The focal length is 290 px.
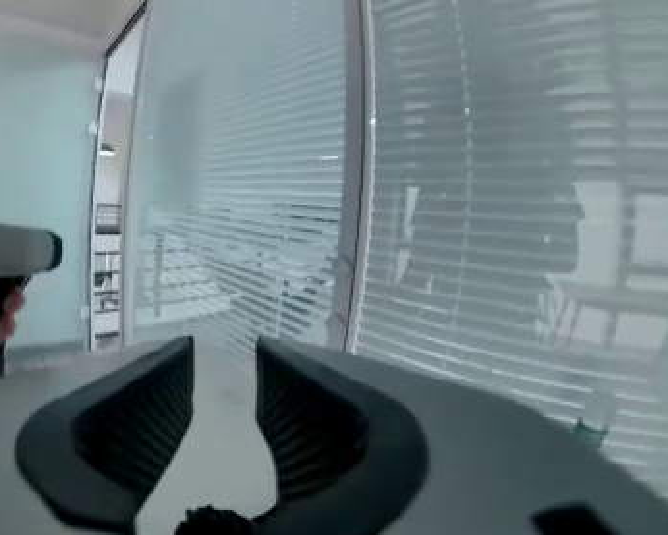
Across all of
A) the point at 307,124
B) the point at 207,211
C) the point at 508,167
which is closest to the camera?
the point at 508,167

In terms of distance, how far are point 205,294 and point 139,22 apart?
177.2 cm

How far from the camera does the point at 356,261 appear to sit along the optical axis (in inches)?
21.12

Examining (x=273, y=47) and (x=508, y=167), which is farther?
(x=273, y=47)

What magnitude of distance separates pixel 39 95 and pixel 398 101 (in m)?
2.410

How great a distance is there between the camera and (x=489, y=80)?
372 mm

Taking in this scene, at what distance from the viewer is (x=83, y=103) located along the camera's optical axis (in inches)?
54.77

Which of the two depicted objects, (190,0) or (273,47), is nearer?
(273,47)

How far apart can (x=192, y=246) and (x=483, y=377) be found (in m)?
0.792

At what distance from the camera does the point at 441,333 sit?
18.79 inches

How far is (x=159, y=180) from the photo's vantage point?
36.09 inches

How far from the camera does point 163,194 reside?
908 mm

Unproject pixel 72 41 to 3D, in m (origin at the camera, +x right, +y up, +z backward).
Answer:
(-1.905, 1.671, -1.157)

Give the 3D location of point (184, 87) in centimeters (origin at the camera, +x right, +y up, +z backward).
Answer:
(-49.2, 61.4, -77.7)

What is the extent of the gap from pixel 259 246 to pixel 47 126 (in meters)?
2.086

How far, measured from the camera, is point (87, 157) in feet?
5.030

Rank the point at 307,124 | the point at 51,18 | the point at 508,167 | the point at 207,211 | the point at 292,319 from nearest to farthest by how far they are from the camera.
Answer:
the point at 508,167, the point at 307,124, the point at 292,319, the point at 207,211, the point at 51,18

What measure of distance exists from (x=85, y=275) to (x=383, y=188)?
2241mm

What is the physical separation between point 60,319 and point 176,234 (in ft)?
5.456

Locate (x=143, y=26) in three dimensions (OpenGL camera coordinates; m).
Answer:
(-0.922, 1.239, -0.941)

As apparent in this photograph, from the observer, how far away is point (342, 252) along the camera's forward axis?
54.8 cm

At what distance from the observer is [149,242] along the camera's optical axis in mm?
996
